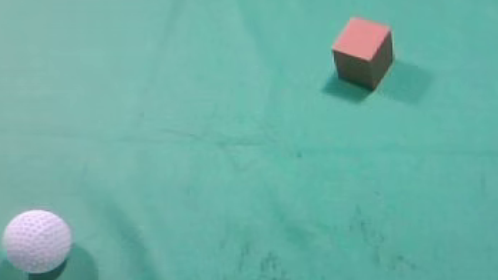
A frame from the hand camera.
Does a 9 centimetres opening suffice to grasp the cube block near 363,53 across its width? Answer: Yes.
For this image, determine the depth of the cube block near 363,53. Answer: About 0.461 metres from the camera.
